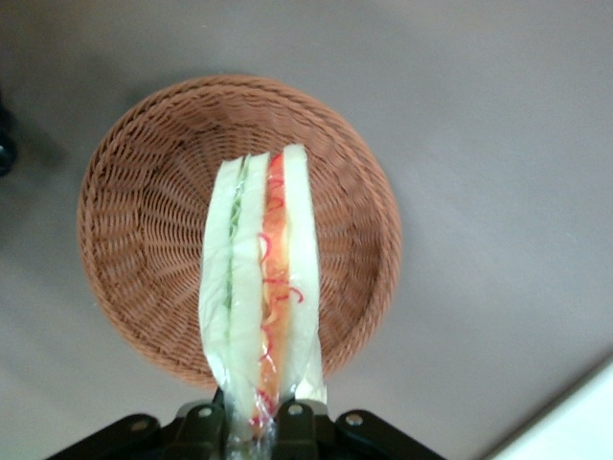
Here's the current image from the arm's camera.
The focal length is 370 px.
Tell me the distance between the camera and the spot at pixel x=61, y=244.
Answer: Approx. 40.1 cm.
Give a pixel on the basket, and its distance along the optical axis in centimeters.
Answer: x=144, y=220, 37.3 cm
